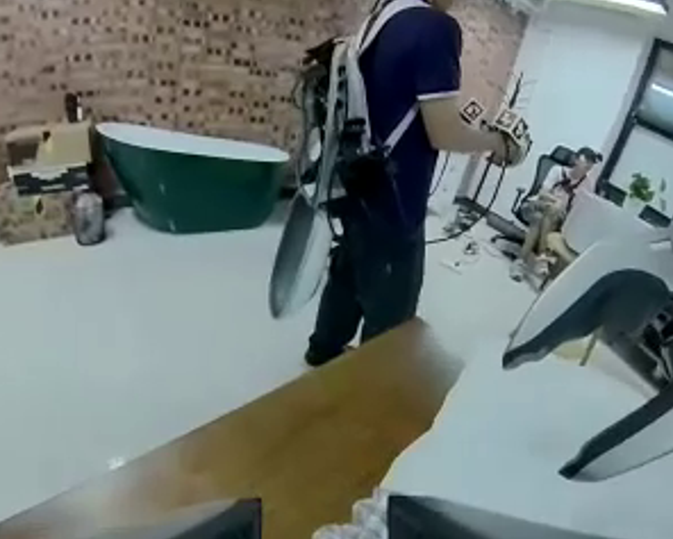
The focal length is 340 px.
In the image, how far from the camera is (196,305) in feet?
5.445

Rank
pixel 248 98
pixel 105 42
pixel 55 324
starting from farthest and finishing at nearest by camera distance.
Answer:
pixel 248 98 → pixel 105 42 → pixel 55 324

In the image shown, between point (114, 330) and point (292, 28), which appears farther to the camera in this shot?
point (292, 28)

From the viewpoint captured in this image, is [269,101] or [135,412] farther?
[269,101]

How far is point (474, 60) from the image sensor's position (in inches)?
143.16

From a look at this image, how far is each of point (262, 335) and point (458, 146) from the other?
114.5 centimetres

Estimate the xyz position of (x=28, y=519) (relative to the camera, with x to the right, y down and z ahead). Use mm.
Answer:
(-318, 240, 217)

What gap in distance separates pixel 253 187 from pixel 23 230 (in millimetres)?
1565

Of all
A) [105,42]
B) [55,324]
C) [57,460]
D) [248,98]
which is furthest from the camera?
[248,98]

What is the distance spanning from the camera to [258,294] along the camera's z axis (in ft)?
6.105

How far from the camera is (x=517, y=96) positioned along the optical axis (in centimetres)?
395.0

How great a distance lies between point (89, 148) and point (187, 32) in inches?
42.60

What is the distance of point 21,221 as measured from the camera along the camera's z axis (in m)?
1.759

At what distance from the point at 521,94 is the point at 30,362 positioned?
5201mm

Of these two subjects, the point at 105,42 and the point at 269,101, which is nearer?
the point at 105,42

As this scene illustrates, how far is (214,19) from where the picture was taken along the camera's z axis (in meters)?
2.233

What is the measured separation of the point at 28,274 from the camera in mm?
1572

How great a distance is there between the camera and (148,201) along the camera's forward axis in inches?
82.46

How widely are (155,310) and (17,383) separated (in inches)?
27.83

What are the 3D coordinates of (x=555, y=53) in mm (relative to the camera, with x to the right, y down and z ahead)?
(2597, -2693, 3547)

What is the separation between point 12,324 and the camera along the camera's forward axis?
1.254 metres

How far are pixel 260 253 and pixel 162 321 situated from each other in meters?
0.884

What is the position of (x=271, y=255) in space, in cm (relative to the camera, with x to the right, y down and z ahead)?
(-42.3, -9.6, 225.8)
